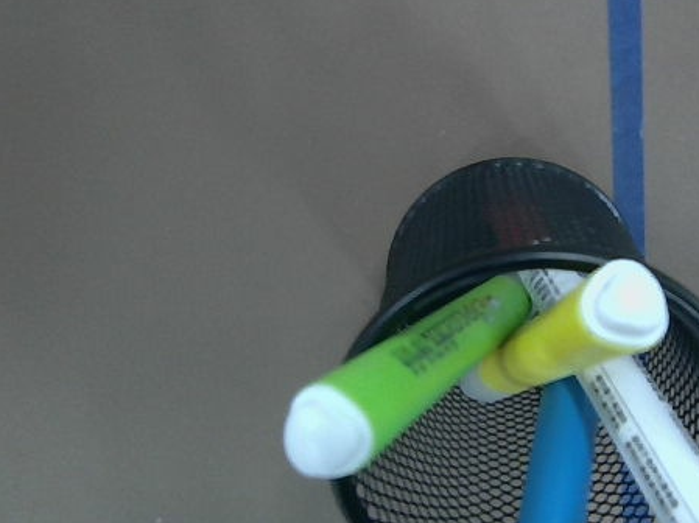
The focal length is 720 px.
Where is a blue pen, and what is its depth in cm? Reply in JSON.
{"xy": [551, 484], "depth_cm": 15.4}
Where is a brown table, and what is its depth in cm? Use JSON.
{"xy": [195, 55], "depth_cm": 21.8}
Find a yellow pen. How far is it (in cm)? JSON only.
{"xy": [576, 329], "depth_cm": 12.5}
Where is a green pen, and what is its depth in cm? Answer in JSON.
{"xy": [411, 377], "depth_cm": 12.9}
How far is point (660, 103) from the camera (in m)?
0.22
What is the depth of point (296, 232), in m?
0.23
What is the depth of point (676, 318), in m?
0.14
